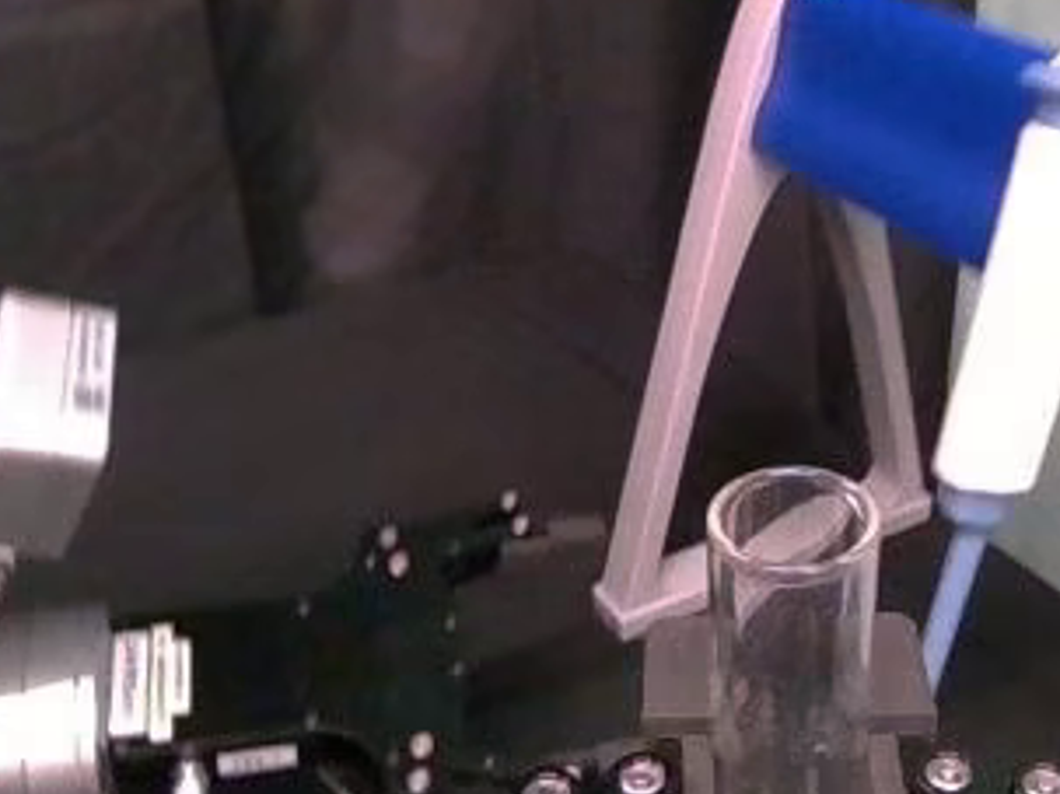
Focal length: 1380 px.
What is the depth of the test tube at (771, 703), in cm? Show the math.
Real span ≈ 1.6 cm
Endpoints: (711, 703), (865, 703)
Span in pixels = 865 - 711 = 154 px
Distance = focal length × real span / span in pixels = 1380 × 1.6 / 154 = 14.3 cm
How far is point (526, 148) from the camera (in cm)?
86.5
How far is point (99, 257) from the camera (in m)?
0.757
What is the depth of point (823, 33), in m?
0.480
